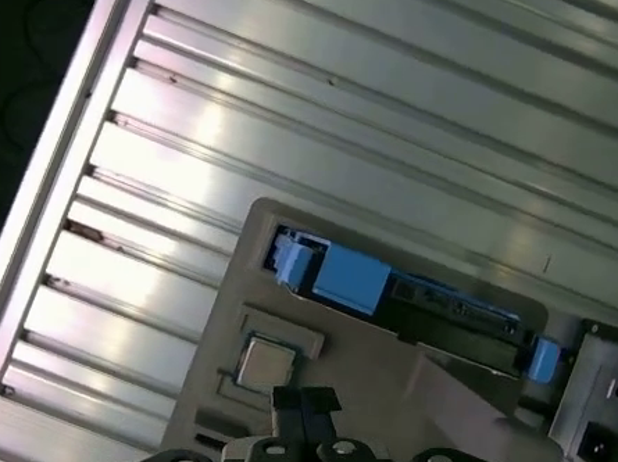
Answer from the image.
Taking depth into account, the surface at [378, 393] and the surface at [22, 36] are 1.130 metres apart.
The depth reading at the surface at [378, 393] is 0.379 metres.
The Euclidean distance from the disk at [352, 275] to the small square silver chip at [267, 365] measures 0.159 metres.
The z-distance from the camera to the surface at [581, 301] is 0.401 metres.
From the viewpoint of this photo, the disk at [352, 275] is 0.220 metres away.
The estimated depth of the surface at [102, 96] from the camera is 0.360 metres.
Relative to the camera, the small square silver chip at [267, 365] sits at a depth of 0.357 metres.
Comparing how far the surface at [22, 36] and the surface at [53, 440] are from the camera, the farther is the surface at [22, 36].
